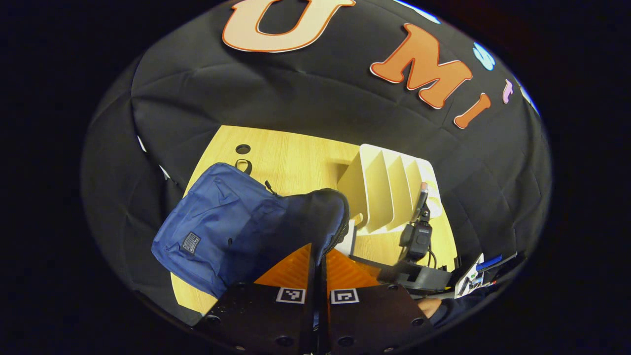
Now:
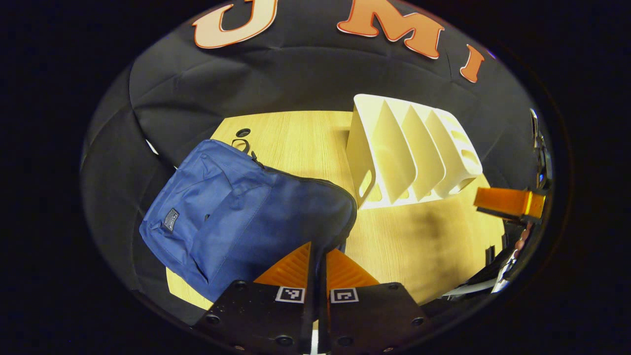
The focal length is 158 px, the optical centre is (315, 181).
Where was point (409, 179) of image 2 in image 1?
[385, 218]
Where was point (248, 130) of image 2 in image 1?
[248, 147]
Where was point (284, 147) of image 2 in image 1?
[284, 173]
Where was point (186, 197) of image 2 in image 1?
[205, 222]
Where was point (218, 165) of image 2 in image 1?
[233, 191]
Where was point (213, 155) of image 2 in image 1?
[227, 180]
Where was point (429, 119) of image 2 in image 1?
[411, 168]
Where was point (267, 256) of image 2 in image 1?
hidden
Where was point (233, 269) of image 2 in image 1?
hidden
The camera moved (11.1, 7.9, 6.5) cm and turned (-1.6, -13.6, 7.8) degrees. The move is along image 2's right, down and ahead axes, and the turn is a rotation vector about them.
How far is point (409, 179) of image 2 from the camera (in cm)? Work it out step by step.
Same point in image 1: (385, 218)
Lens distortion: too large to triangulate
Estimated depth ≈ 26.4 cm
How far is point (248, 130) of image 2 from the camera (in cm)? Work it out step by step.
Same point in image 1: (248, 147)
Lens distortion: too large to triangulate
Estimated depth ≈ 52.6 cm
